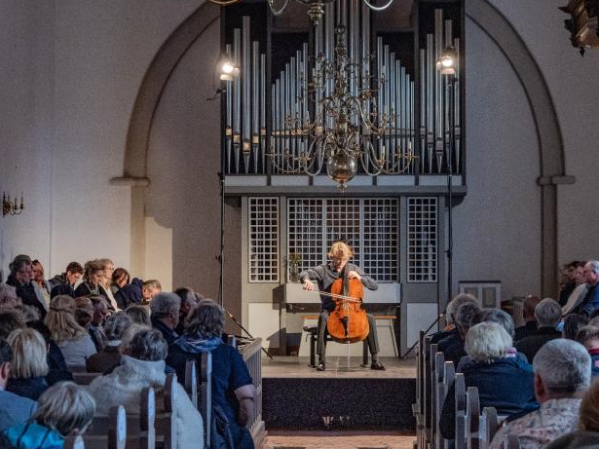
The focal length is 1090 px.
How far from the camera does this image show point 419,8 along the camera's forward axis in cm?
1308

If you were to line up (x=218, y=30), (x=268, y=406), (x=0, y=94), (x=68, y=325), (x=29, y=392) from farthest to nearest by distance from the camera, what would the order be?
(x=218, y=30)
(x=0, y=94)
(x=268, y=406)
(x=68, y=325)
(x=29, y=392)

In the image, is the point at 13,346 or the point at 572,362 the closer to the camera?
the point at 572,362

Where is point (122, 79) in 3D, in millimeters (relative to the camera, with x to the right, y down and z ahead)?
(-2310, -1891, 14217)

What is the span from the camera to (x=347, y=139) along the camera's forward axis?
1117 centimetres

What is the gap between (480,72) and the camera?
14208 millimetres

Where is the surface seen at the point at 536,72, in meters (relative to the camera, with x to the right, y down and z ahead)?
(3.08, -1.97, 14.11)

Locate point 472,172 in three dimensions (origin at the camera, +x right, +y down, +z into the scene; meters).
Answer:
(2.28, -0.68, 14.26)

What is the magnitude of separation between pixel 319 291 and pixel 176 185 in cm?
425

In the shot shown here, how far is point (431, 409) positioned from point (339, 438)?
2.46 m

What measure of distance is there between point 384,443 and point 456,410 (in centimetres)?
434

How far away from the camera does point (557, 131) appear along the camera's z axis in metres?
14.1

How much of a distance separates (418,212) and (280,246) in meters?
1.71

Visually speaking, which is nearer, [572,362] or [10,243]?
[572,362]

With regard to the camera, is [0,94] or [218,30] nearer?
[0,94]

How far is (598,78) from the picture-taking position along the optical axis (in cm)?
1400

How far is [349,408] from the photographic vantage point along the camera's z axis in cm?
999

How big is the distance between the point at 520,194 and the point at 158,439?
32.9 feet

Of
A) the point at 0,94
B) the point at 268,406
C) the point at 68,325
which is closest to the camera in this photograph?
the point at 68,325

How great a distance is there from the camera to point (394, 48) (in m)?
13.5

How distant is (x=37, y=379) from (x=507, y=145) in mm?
10488

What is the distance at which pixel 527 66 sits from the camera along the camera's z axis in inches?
555

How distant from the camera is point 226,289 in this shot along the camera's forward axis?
1435 cm
